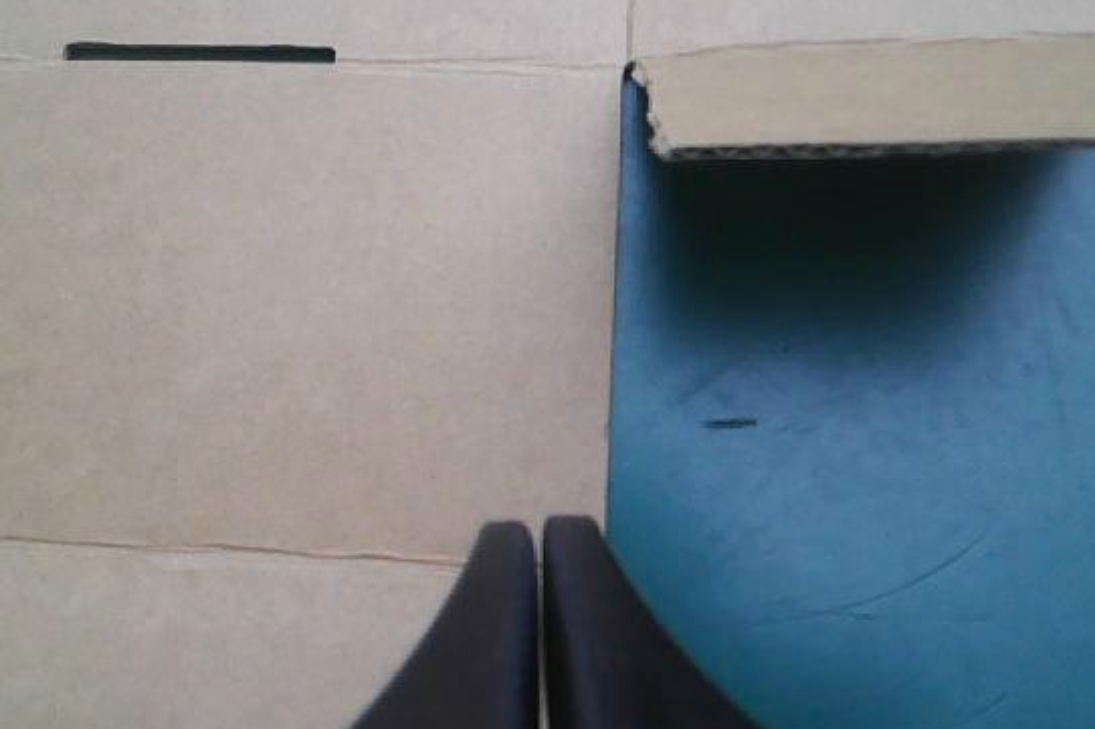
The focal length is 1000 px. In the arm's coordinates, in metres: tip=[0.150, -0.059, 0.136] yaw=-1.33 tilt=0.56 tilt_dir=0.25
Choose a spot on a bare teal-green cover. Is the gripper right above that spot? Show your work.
Bare teal-green cover: at (898, 501)
Going straight down, the gripper lands at: (540, 572)
Error right in the picture ≈ 0.064 m
Error up in the picture ≈ 0.010 m
Picture right, in the arm's axes = (cos(yaw), sin(yaw)) = (cos(-1.33), sin(-1.33)) = (0.238, -0.971)
Picture up, in the arm's axes = (-sin(yaw), cos(yaw)) = (0.971, 0.238)
Move = error right · picture right + error up · picture up = 0.064 · (0.238, -0.971) + 0.010 · (0.971, 0.238) = (0.025, -0.060) m
New position = tip + move = (0.150, -0.059) + (0.025, -0.060) = (0.175, -0.119) m
Distance to move = √(0.025² + (-0.060)²) = 0.065 m
Lined up (within 0.02 m)? 0.065 ≥ 0.02, so no
